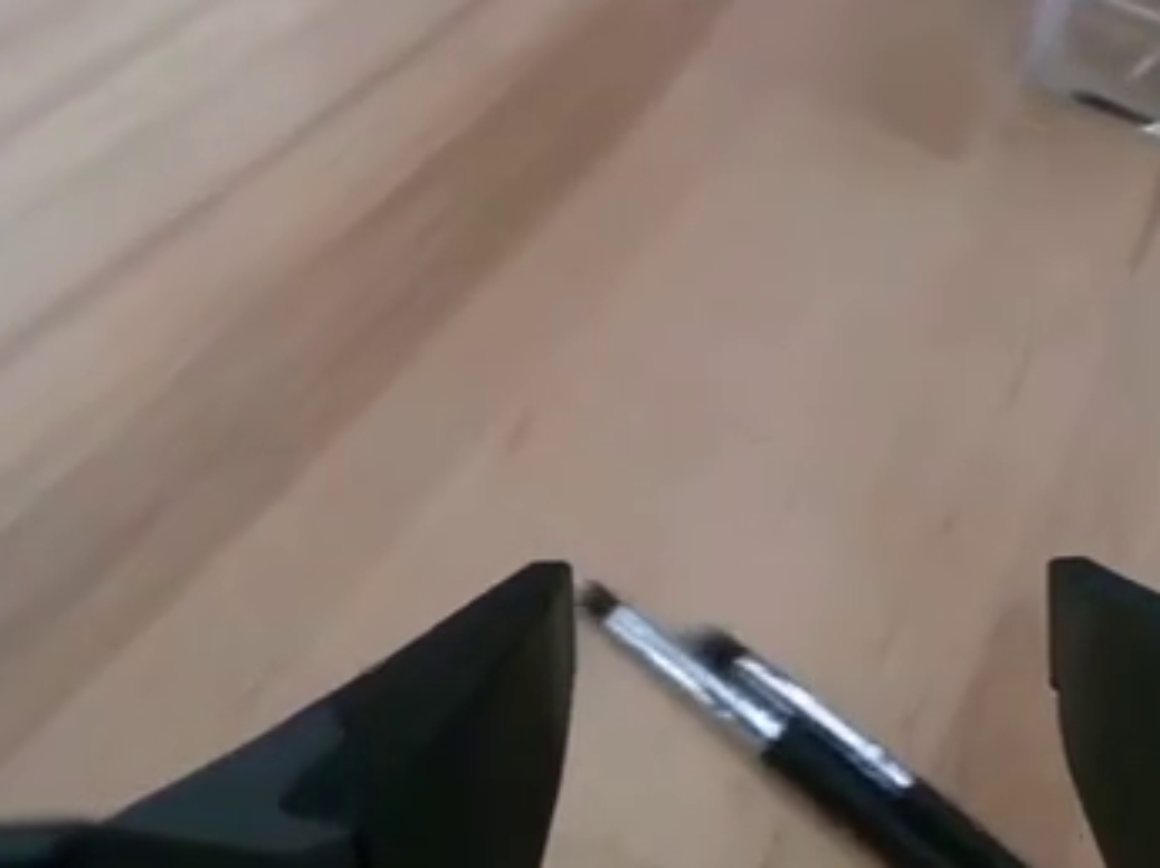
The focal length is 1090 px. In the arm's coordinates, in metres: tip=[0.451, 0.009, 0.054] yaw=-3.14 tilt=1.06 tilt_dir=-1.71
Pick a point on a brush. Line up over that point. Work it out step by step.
Brush: pixel (806, 755)
Where the gripper would land: (687, 819)
Error right in the picture ≈ 0.017 m
Error up in the picture ≈ 0.011 m
Picture right, in the arm's axes = (cos(yaw), sin(yaw)) = (cos(-3.14), sin(-3.14)) = (-1.000, -0.002)
Picture up, in the arm's axes = (-sin(yaw), cos(yaw)) = (0.002, -1.000)
Move = error right × picture right + error up × picture up = 0.017 × (-1.000, -0.002) + 0.011 × (0.002, -1.000) = (-0.017, -0.011) m
Goal = tip + move = (0.451, 0.009) + (-0.017, -0.011) = (0.434, -0.002) m
Length of the move = √((-0.017)² + (-0.011)²) = 0.02025 m
Lined up before moving (within 0.02 m)? 0.02025 ≥ 0.02, so no
